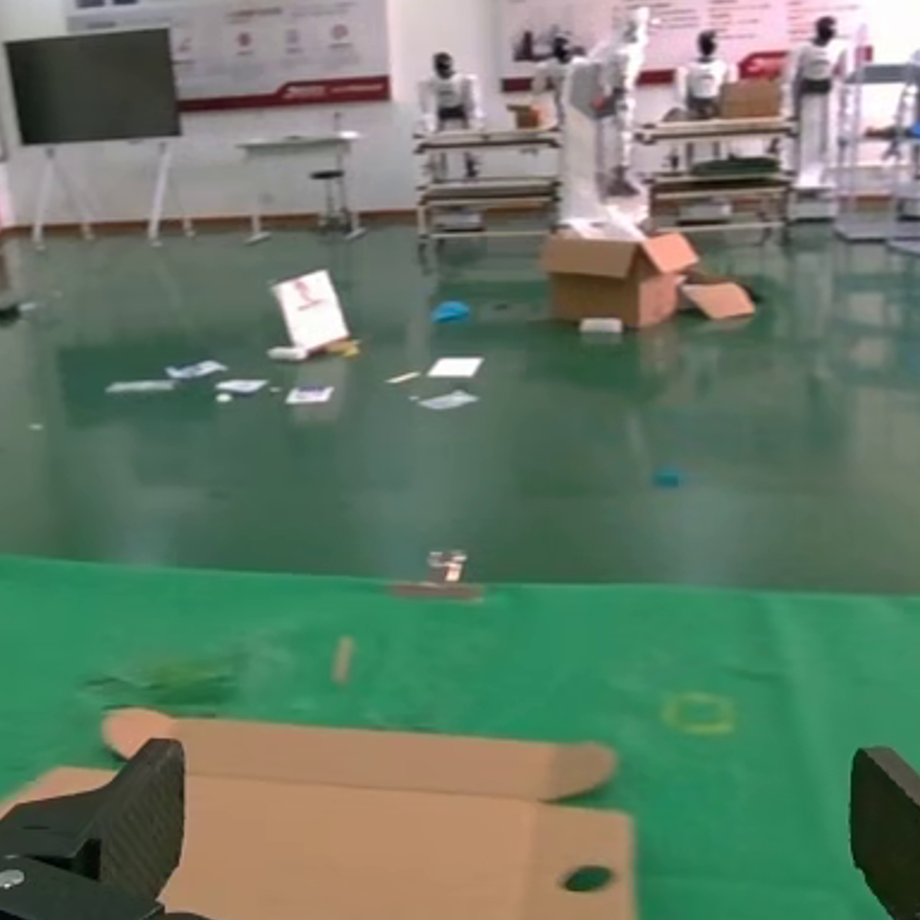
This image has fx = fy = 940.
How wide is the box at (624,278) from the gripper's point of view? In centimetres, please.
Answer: Just about 35.6 centimetres.
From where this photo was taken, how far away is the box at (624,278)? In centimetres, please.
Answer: It's roughly 421.2 centimetres from the lens.
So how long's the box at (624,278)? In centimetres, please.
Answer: It's 59.6 centimetres long.
